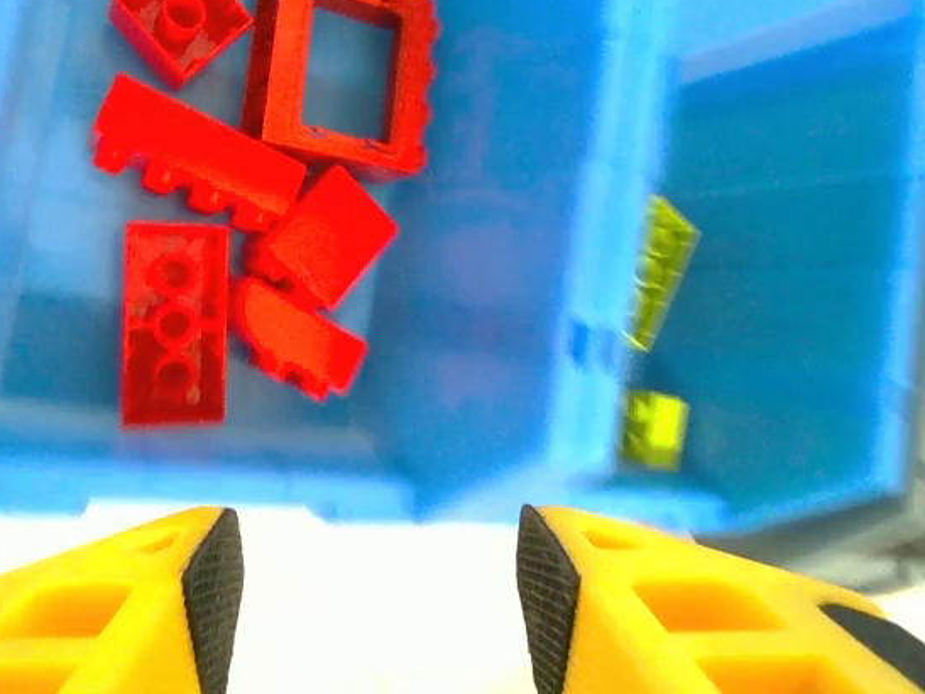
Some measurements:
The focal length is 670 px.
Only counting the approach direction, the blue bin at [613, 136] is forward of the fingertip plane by 0.103 m.
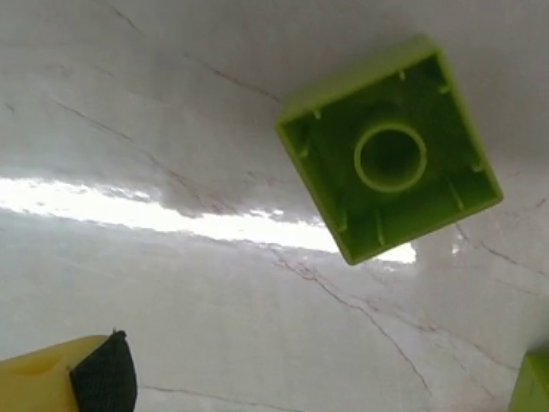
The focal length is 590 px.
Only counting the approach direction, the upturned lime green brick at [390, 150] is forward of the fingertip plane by 0.031 m.
